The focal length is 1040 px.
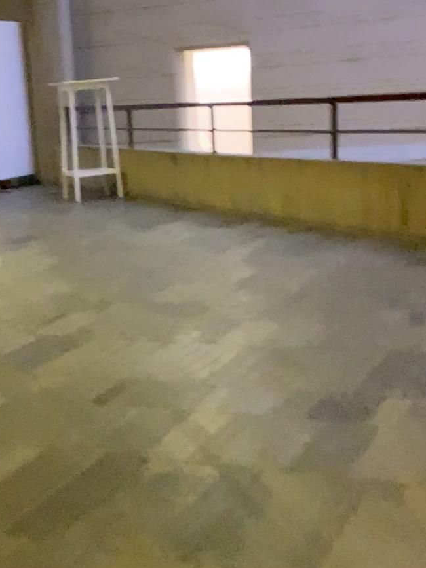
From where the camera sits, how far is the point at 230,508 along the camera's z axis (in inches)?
105

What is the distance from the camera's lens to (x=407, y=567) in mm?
2307

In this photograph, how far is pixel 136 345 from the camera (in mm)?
4309

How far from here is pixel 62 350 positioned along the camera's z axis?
14.1ft

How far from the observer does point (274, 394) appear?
3.59 metres

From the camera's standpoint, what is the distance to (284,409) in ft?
11.3
